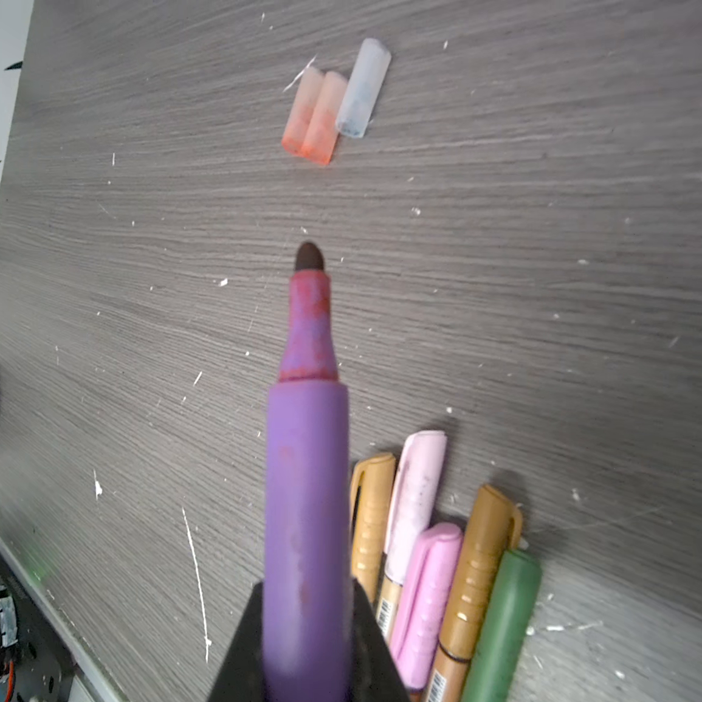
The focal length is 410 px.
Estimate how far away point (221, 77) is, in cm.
27.0
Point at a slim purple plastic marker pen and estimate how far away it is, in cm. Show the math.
Position in the image: (310, 662)
Edges: (265, 485), (347, 485)
Apparent size = 347 - 265 = 82 px
True size ≈ 1.3 cm
Depth = focal length * true size / apparent size = 410 * 1.3 / 82 = 6.5 cm
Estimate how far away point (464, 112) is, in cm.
17.6
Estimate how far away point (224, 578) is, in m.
0.228
